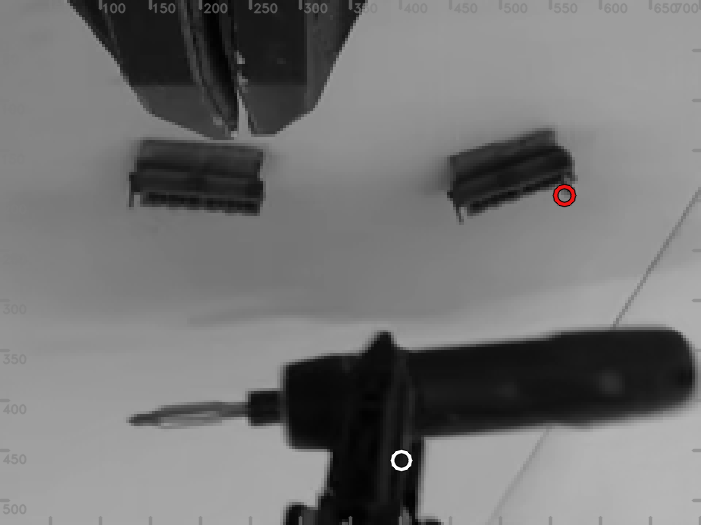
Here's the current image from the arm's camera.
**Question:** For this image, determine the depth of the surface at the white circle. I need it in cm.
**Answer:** approximately 28.4 centimeters

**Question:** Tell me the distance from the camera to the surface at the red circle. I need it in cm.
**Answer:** approximately 33.4 centimeters

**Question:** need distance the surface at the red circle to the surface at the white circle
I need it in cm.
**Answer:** approximately 12.5 centimeters

